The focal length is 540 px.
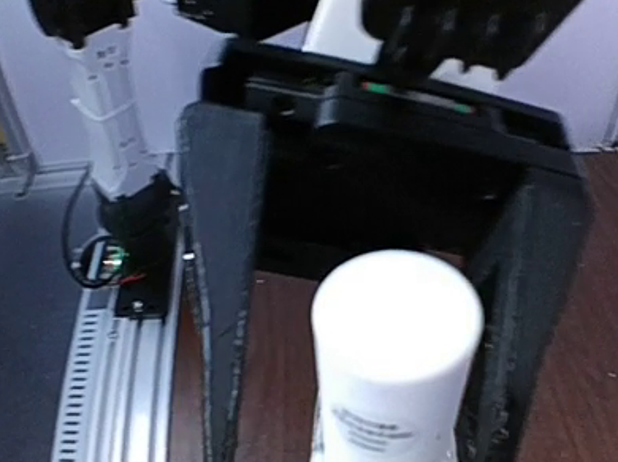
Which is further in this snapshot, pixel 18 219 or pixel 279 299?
pixel 18 219

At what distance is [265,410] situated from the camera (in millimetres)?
534

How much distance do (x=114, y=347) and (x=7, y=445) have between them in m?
0.174

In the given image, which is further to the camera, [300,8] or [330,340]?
[300,8]

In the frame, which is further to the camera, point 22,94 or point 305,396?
point 22,94

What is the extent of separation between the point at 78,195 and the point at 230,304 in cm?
75.3

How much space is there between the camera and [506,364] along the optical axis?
10.6cm

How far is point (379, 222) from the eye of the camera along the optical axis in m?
0.150

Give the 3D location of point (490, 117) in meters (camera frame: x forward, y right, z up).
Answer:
(0.129, 0.046, 0.029)

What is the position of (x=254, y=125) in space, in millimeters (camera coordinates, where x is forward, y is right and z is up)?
(114, -12, 22)

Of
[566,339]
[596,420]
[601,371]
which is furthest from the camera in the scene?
[566,339]

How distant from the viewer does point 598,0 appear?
66.6 centimetres

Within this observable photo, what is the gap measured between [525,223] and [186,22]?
2.244 ft

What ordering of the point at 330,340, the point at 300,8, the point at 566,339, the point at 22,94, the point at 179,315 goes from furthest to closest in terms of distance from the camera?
the point at 22,94
the point at 179,315
the point at 566,339
the point at 300,8
the point at 330,340

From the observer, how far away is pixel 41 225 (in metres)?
0.737

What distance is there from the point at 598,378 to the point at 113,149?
57.1cm

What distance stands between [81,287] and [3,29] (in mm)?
382

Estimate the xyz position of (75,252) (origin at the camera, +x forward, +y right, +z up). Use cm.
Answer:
(69.8, -32.3, -3.2)

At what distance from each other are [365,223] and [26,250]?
2.285ft

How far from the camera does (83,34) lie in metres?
0.405

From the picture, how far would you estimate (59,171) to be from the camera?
32.03 inches

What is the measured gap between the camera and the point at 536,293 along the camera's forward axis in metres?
0.110

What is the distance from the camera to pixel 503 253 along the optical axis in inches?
4.84
